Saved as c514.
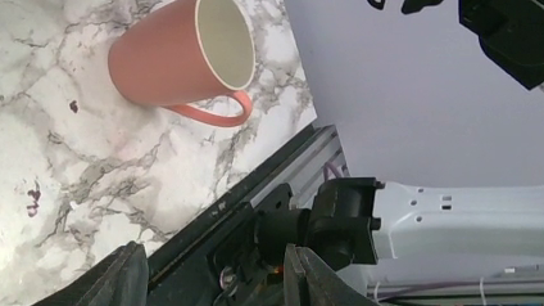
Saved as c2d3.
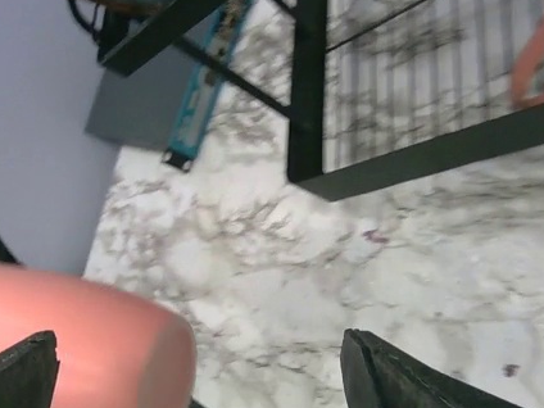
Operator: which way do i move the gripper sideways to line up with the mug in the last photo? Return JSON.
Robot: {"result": "left"}
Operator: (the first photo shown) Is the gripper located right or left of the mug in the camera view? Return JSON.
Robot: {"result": "right"}
